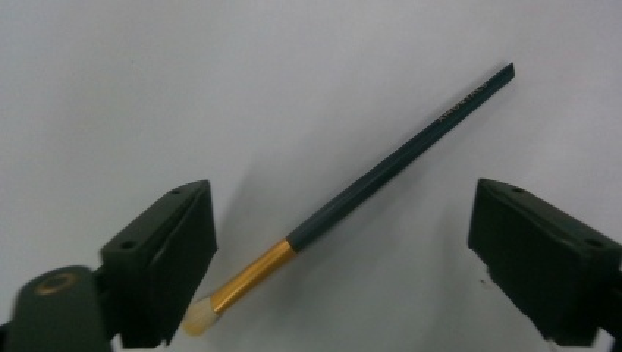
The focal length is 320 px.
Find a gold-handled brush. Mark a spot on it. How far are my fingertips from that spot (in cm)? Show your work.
Where the fingertips would meet: pixel (338, 197), depth: about 11.4 cm
Gold-handled brush: pixel (210, 307), depth: about 12.0 cm
Ahead = object depth - fingertip depth = 12.0 - 11.4 = 0.6 cm
Right of the fingertips: about -4.8 cm
Down from the fingertips: about 4.2 cm
Distance = sqrt(ahead^2 + right^2 + down^2) = sqrt(0.6^2 + (-4.8)^2 + 4.2^2) = 6.4 cm
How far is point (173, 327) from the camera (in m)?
0.07
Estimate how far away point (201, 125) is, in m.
0.12
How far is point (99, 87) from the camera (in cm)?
12.0
